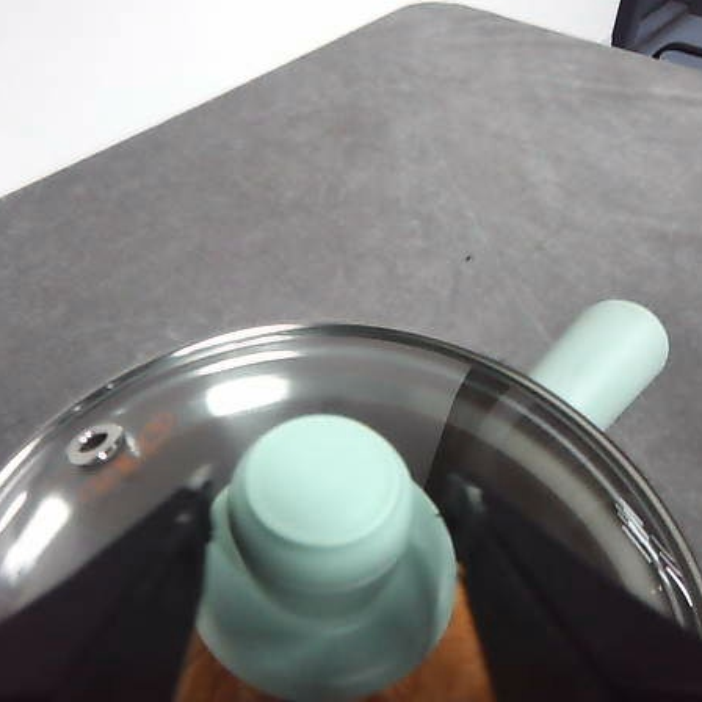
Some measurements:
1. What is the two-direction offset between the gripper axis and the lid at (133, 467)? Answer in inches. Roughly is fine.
left 2in; down 1in
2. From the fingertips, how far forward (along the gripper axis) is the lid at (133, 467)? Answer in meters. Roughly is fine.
roughly 0.05m
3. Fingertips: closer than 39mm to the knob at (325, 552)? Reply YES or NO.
YES
